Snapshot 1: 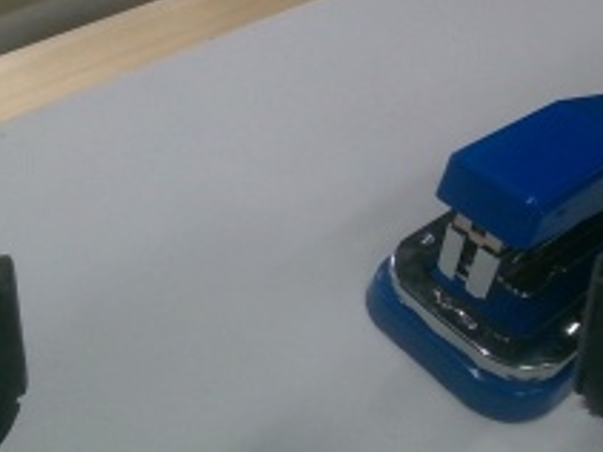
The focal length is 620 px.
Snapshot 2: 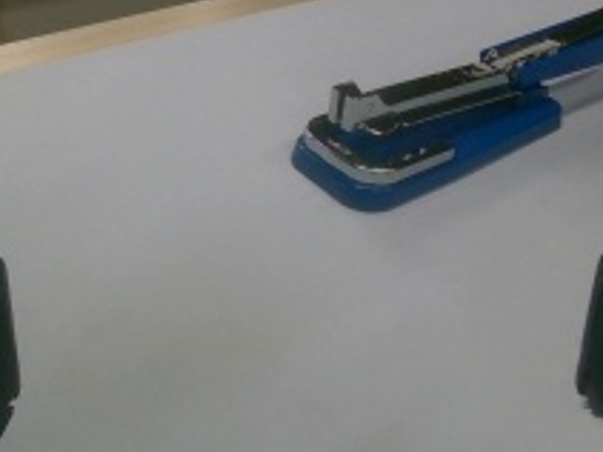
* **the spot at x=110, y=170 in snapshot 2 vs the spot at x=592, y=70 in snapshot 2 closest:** The spot at x=110, y=170 in snapshot 2
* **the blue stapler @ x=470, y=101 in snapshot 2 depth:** 286 mm
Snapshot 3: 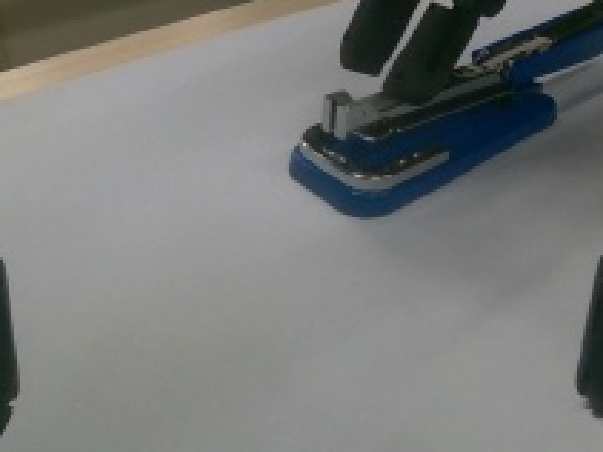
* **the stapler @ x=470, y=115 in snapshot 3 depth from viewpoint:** 294 mm
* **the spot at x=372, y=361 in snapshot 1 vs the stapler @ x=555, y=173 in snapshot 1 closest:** The stapler @ x=555, y=173 in snapshot 1
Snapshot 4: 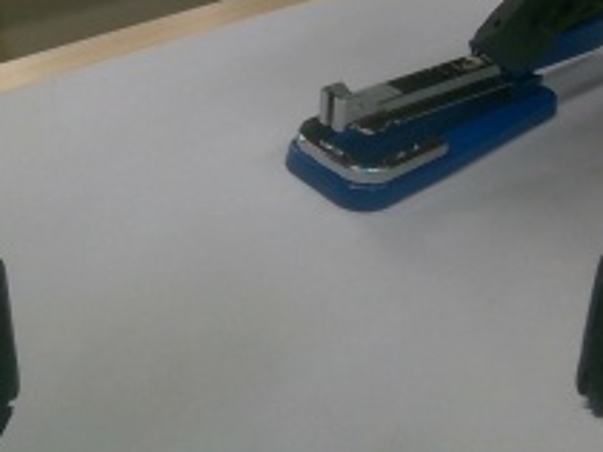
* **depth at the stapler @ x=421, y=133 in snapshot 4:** 273 mm
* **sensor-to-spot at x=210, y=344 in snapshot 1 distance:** 173 mm
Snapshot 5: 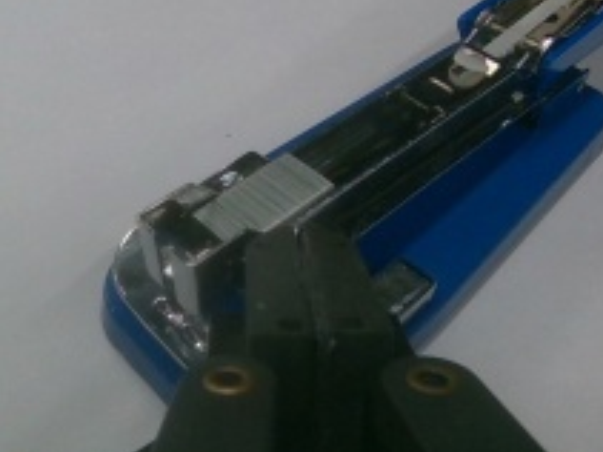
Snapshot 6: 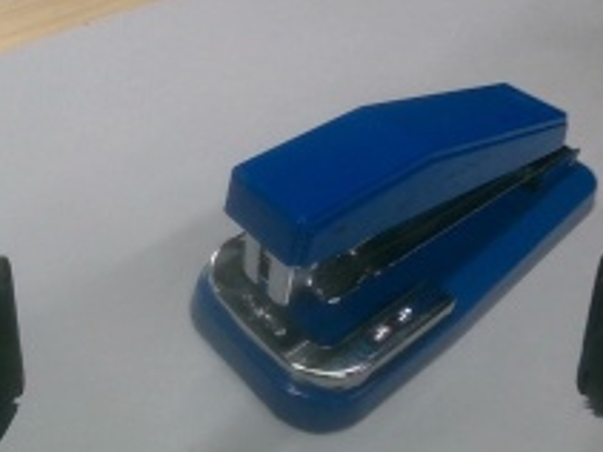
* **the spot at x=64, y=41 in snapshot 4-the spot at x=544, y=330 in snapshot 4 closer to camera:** The spot at x=544, y=330 in snapshot 4
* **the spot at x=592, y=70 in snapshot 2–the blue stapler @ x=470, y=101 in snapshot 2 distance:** 133 mm
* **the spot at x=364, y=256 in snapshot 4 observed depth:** 234 mm
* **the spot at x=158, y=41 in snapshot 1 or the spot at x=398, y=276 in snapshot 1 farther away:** The spot at x=158, y=41 in snapshot 1
